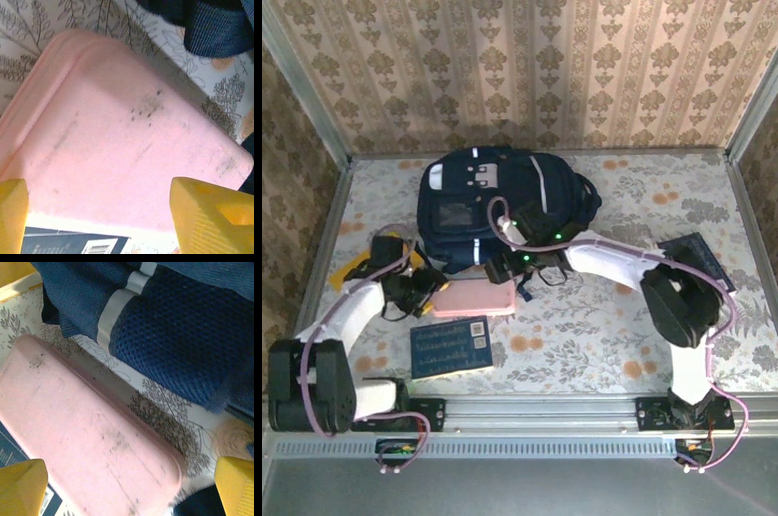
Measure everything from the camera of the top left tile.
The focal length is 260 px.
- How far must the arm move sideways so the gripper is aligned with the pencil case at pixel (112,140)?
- right by 0.6 cm
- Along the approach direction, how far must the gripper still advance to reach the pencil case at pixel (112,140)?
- approximately 2.5 cm
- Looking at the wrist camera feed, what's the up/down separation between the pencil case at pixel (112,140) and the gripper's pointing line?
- up by 0.3 cm
